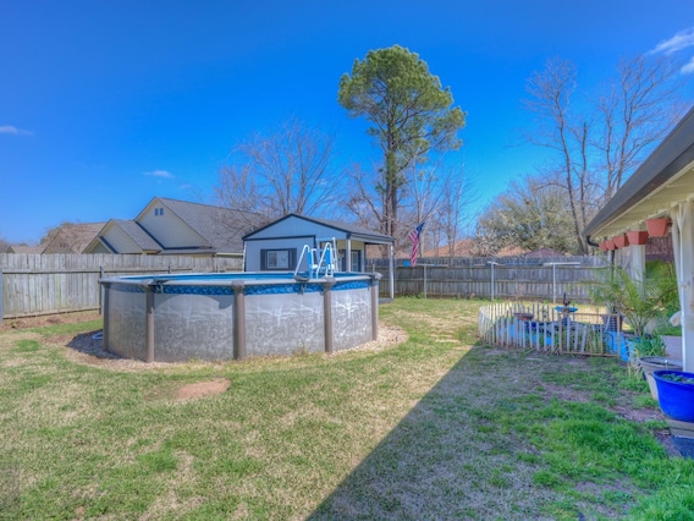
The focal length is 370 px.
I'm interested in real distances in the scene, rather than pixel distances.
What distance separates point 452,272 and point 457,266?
1.11 ft

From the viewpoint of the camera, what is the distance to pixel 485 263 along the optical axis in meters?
15.7

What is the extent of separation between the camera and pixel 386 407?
4089 millimetres

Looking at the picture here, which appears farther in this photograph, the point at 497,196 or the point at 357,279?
the point at 497,196

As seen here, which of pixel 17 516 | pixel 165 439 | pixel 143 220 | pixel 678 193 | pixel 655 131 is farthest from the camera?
pixel 143 220

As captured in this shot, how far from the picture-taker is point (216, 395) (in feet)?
14.6

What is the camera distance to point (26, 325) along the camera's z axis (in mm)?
9676

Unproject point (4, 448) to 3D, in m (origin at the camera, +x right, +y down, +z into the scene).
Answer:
(-2.95, 1.62, 3.15)

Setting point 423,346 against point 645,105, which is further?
point 645,105

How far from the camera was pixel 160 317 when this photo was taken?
5.95m

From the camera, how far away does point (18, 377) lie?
5242mm

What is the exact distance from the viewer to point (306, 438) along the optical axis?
11.0ft

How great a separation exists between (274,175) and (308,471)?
790 inches

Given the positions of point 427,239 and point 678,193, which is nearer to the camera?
point 678,193

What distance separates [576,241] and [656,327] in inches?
756

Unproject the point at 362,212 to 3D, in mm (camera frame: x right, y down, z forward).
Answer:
(951, -3029, 23233)

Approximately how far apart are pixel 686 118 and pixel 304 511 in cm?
352

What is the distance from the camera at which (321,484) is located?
2.63 meters

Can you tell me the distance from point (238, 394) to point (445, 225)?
72.0 ft

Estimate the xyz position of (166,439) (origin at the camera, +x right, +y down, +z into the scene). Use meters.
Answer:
(-1.63, 1.62, 3.33)

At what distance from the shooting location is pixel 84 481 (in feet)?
8.73

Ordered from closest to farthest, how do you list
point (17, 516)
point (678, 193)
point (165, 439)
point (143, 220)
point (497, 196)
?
point (17, 516)
point (165, 439)
point (678, 193)
point (143, 220)
point (497, 196)

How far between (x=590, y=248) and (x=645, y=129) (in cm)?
658
